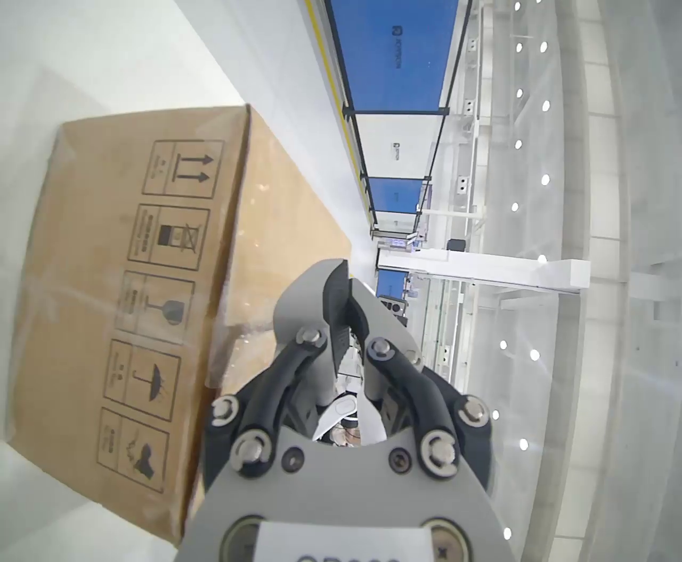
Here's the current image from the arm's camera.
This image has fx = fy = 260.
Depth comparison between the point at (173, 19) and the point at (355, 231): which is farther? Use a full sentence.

Seen from the camera, of the point at (173, 19) and the point at (355, 231) the further one is the point at (355, 231).

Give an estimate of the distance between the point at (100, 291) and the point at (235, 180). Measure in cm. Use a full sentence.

Between the point at (100, 291) and the point at (235, 180), the distance is 10.3 cm.

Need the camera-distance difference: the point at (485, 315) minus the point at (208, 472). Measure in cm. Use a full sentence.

Behind the point at (208, 472), at a greater camera distance, sits the point at (485, 315), by 618.7 cm.

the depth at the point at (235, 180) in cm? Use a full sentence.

In camera coordinates, the point at (235, 180) has a depth of 13.3 cm.

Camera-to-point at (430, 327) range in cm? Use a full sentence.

From where the picture was taken, the point at (430, 327) is about 703.4 cm away.

